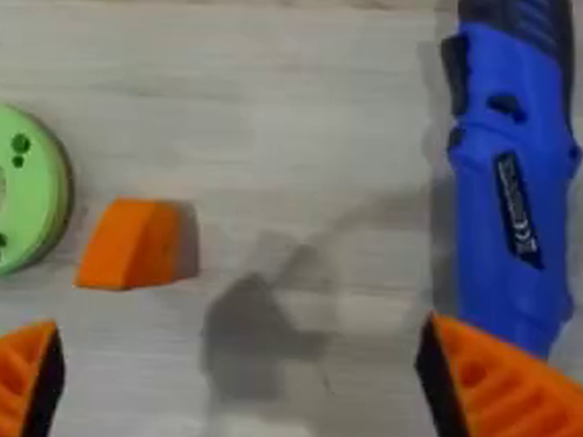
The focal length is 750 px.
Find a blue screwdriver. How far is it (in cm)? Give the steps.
Pixel: (512, 144)
Endpoints: (450, 155), (579, 148)
Apparent span = √((579 − 450)² + (155 − 148)²) = 129 px
Real span ≈ 5.3 cm
Depth = focal length × real span ÷ apparent span = 750 × 5.3 ÷ 129 = 30.8 cm
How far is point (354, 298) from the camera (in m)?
0.364
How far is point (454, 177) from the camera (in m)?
0.327
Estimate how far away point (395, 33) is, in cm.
35.3
